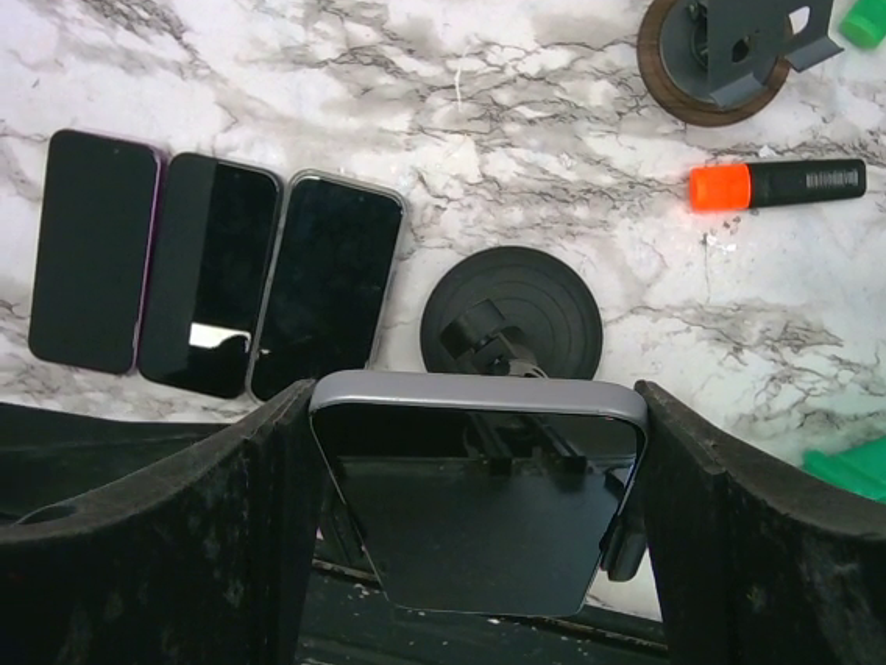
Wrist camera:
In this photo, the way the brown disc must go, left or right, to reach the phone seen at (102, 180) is left.
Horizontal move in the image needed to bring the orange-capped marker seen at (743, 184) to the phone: left.
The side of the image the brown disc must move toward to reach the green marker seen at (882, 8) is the right.
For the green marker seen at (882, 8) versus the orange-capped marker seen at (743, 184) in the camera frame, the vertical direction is up.
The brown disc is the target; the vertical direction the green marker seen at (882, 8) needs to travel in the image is down.
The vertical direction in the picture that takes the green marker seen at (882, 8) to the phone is down.
